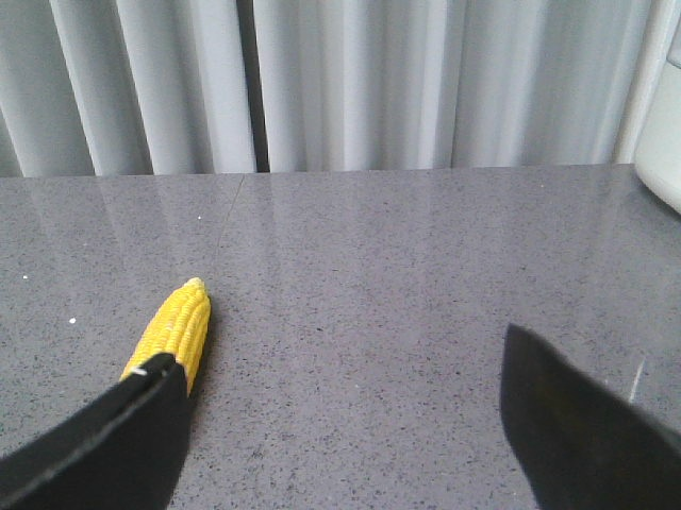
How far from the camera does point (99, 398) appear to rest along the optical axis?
9.2cm

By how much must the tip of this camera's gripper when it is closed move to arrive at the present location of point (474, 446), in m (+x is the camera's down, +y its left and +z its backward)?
(0.109, -0.091, -0.248)

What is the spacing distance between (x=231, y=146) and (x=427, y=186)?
28.9 cm

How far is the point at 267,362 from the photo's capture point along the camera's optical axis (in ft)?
1.438

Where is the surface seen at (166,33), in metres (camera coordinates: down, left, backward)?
(-0.279, 0.227, -0.703)

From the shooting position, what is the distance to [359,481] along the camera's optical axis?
34.3 cm

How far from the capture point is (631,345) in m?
0.446

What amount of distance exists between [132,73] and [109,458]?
2.379 ft

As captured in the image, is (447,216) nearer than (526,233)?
No

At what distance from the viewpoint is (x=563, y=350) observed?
444 millimetres

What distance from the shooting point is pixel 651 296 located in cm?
50.3

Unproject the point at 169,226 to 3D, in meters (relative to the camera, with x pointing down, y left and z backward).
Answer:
(-0.019, 0.206, -0.644)

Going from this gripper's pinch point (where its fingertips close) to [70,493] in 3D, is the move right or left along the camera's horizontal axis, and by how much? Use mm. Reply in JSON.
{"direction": "left", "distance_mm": 38}

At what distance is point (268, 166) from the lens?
791 mm

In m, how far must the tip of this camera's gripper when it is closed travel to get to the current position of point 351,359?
0.329

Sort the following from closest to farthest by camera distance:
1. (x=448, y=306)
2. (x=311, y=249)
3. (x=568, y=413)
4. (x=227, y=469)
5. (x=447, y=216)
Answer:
(x=568, y=413), (x=227, y=469), (x=448, y=306), (x=311, y=249), (x=447, y=216)

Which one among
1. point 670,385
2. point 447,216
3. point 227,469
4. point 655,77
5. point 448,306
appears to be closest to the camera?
point 227,469

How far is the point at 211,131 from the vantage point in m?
0.768

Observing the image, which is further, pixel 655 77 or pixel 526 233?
pixel 655 77

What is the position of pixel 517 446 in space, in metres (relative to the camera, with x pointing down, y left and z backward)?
(0.042, -0.037, -0.109)

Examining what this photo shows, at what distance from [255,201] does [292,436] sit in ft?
1.270

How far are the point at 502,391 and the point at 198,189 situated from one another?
667 millimetres

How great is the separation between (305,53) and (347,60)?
0.059 m

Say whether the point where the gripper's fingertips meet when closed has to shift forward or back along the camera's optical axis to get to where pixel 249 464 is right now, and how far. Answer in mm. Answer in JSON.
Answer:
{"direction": "forward", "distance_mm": 239}

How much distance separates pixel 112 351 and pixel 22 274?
0.183 metres

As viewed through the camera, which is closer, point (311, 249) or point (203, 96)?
point (311, 249)

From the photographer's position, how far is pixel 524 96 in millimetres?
732
